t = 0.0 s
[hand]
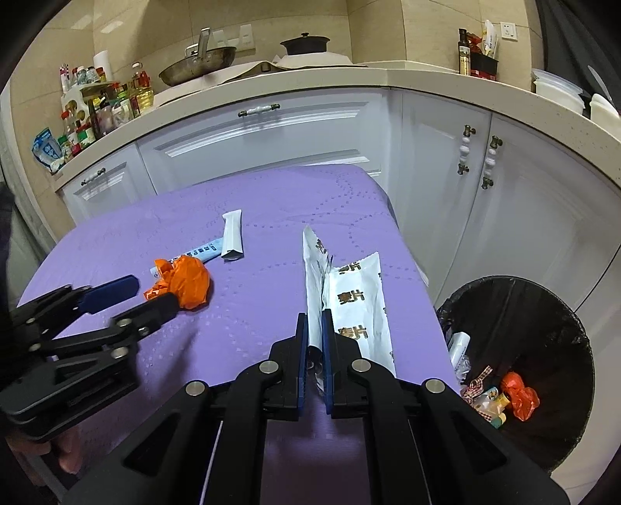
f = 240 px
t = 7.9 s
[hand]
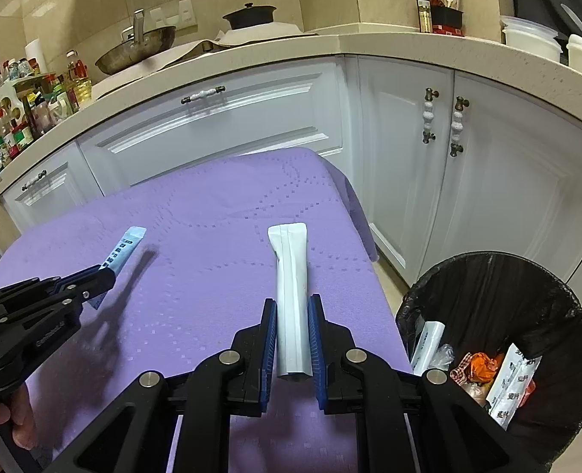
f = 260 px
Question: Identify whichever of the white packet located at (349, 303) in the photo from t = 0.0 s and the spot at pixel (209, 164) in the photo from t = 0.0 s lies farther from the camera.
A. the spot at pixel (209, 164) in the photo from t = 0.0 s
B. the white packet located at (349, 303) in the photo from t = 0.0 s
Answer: A

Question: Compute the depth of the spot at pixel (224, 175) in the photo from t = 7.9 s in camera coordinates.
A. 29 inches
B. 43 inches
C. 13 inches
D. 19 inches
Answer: C

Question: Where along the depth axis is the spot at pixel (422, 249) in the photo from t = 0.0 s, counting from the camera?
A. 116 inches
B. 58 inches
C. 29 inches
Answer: C

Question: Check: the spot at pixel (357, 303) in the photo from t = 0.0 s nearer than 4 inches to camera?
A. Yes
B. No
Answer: B

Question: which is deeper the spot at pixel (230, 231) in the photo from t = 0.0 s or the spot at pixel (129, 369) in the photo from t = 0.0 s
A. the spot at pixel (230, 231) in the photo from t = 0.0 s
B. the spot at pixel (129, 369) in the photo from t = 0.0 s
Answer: A

